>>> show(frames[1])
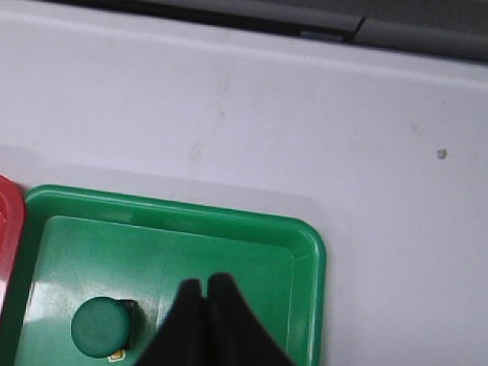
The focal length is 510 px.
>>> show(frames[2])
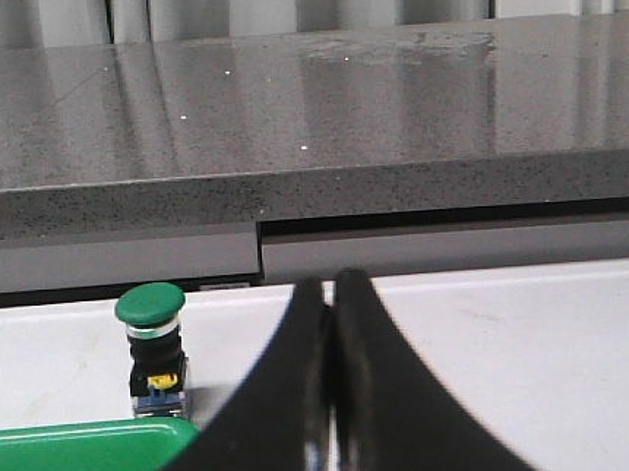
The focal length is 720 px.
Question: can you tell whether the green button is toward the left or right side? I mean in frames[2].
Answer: Left

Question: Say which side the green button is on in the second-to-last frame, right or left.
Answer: Left

